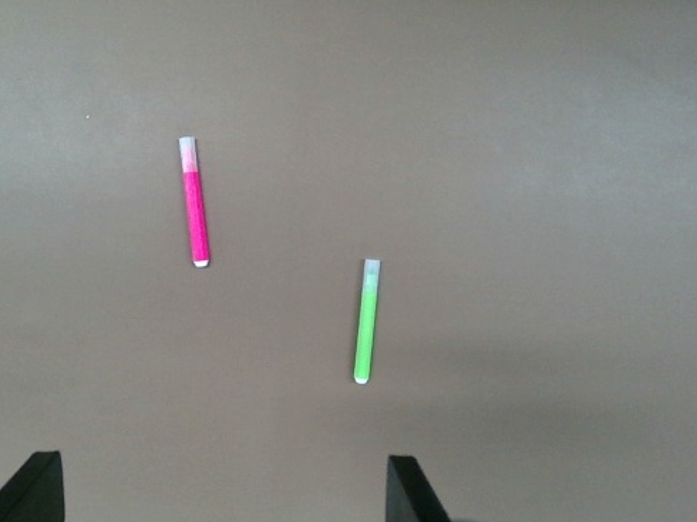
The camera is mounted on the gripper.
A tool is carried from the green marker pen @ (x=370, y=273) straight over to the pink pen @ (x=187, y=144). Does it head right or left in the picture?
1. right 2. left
2. left
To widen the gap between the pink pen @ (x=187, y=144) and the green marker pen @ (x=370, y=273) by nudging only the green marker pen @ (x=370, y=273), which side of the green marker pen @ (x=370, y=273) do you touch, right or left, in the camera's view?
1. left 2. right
1. left
